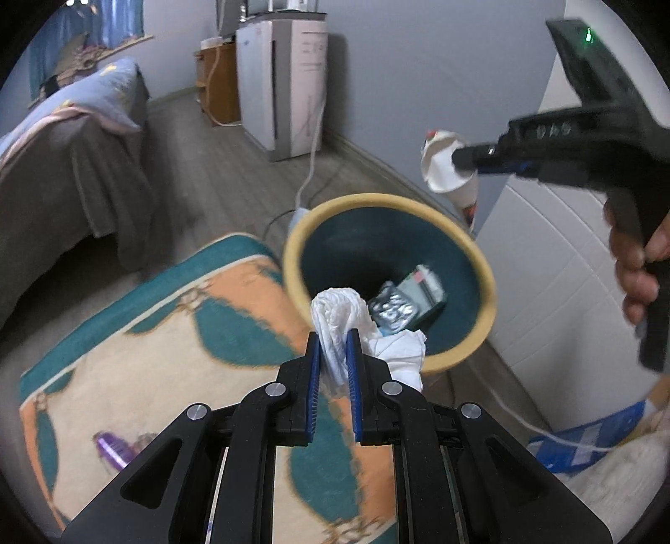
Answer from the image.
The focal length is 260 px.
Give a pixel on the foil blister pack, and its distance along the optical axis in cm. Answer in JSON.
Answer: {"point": [392, 310], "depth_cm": 41}
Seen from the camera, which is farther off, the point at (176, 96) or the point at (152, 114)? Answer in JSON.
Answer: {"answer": "point at (176, 96)"}
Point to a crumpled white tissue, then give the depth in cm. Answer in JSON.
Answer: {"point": [341, 318], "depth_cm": 12}
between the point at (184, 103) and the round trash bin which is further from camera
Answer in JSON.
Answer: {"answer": "point at (184, 103)"}
